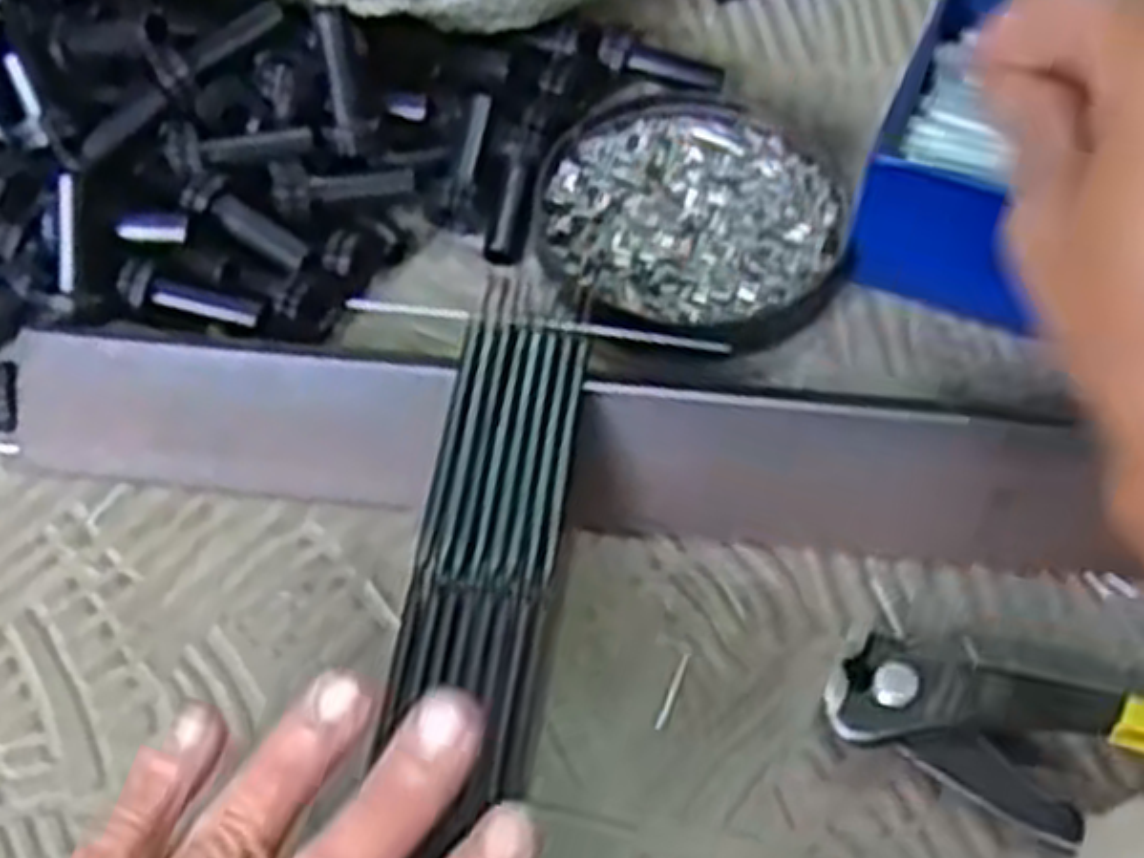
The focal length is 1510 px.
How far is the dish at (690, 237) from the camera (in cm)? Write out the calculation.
Endpoints: (534, 221), (846, 221)
Actual size ~ 8.6 cm
Size in pixels = 846 - 534 = 312 px
Distance from the camera = focal length * actual size / size in pixels = 1510 * 8.6 / 312 = 41.6 cm
